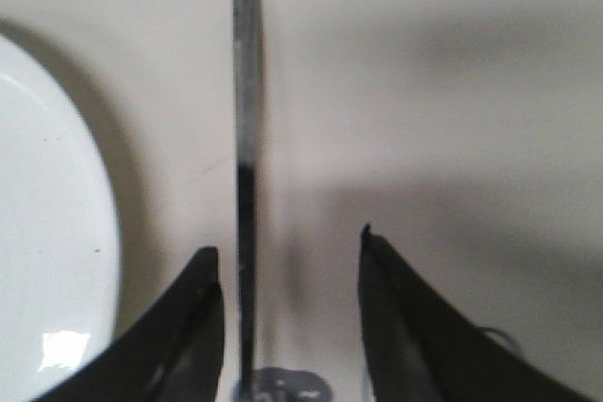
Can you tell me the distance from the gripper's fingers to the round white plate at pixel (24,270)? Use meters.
about 0.116 meters
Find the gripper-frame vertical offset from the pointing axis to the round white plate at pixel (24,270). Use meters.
0.039 meters down
